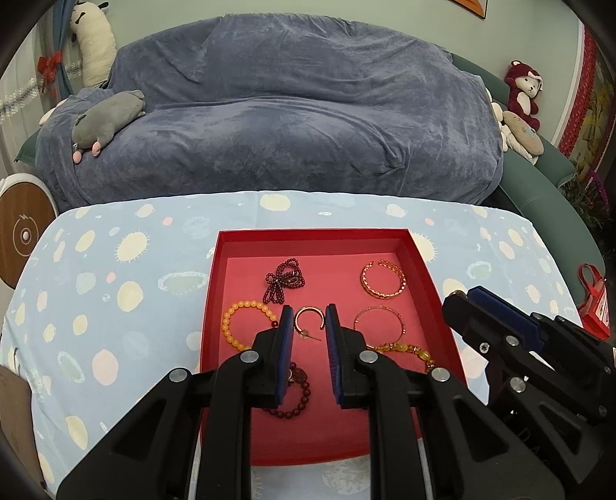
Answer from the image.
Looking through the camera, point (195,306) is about 25.0 centimeters away.
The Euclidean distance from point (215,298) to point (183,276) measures 7.9 centimeters.
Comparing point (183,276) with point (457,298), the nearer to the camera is point (457,298).
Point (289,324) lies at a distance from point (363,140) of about 78.9 centimeters.
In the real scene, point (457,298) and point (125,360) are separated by 31.8 centimeters, point to point.
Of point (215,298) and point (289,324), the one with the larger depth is point (215,298).
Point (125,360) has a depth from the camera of 18.9 centimeters.
